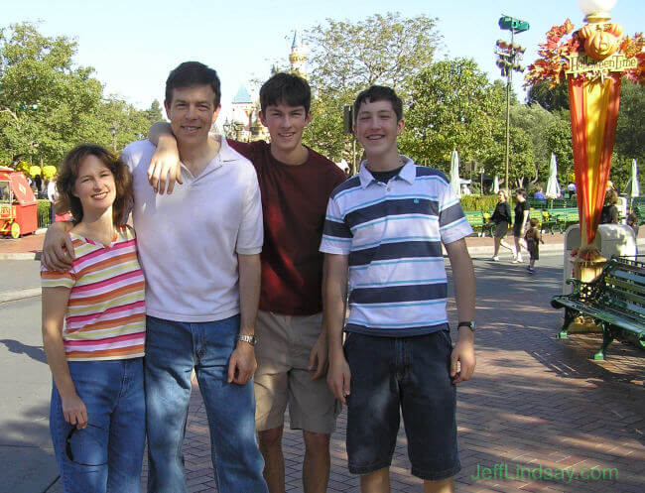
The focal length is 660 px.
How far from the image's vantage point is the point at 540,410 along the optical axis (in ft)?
16.4

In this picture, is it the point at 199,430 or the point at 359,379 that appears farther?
the point at 199,430

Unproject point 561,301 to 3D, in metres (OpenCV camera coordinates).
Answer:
(2.60, 0.60, 7.24)

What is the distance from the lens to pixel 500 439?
14.4ft

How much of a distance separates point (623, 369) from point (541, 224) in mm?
17854

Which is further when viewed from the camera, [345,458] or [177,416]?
[345,458]

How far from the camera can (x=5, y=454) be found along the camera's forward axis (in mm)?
4188

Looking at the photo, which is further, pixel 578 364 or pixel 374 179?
pixel 578 364

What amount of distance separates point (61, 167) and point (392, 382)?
155cm

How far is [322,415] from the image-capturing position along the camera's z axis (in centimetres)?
294

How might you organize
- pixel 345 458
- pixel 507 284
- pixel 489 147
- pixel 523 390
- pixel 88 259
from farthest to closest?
pixel 489 147 > pixel 507 284 > pixel 523 390 > pixel 345 458 > pixel 88 259

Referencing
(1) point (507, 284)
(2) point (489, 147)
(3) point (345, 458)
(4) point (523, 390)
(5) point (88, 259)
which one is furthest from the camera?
(2) point (489, 147)

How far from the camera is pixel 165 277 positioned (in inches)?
102

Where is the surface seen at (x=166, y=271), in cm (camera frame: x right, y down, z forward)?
(-61, 10, 260)

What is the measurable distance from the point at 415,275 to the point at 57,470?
2633mm

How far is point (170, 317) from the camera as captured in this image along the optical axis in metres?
2.60

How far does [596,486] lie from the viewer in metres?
3.63

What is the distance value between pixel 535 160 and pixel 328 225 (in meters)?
51.3

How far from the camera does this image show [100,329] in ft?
8.02

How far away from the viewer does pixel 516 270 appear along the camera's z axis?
1407cm

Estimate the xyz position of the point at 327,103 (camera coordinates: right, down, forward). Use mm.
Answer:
(253, -6631, 30812)

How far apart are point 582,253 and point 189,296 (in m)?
6.16

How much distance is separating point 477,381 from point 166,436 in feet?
12.5
